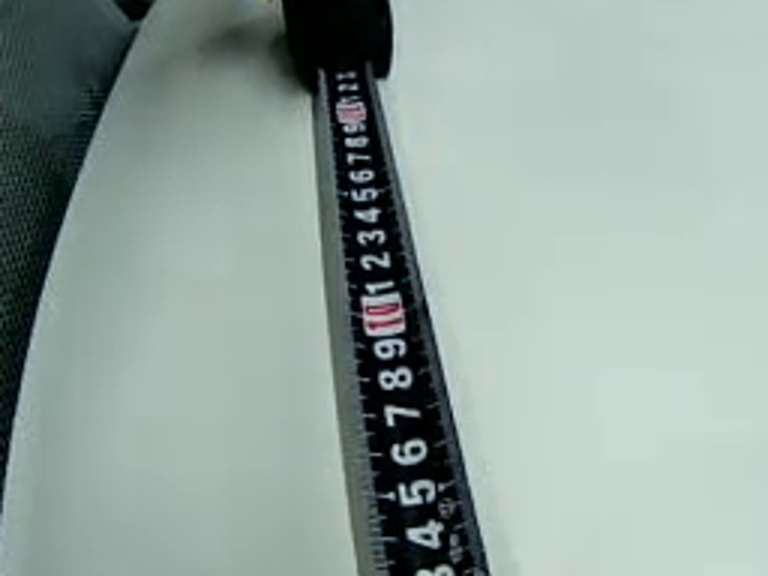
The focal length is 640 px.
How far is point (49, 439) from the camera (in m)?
0.166
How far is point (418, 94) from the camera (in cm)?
24.8
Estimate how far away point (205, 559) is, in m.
0.143
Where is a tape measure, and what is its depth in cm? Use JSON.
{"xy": [421, 547], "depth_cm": 13.0}
